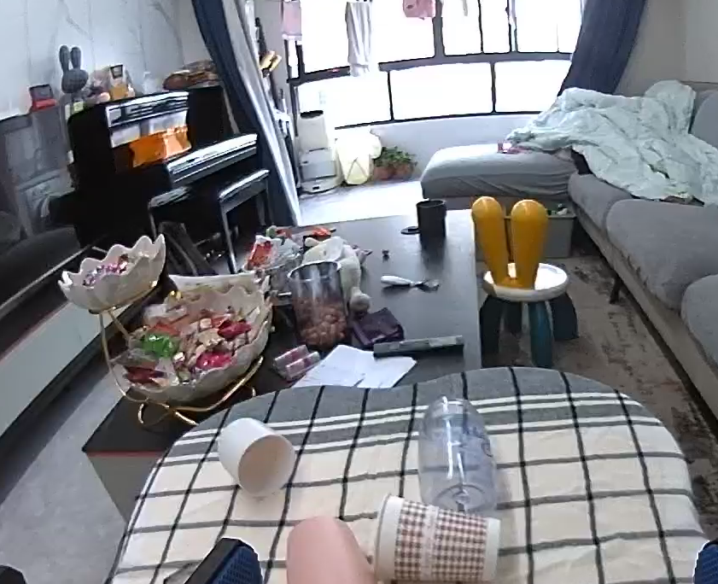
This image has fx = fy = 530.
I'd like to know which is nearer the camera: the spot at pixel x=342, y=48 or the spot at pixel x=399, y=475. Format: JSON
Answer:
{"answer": "spot at pixel x=399, y=475"}
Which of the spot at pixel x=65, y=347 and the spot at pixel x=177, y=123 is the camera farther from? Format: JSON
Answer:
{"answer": "spot at pixel x=177, y=123"}
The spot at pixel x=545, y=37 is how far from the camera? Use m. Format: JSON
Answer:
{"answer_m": 4.16}
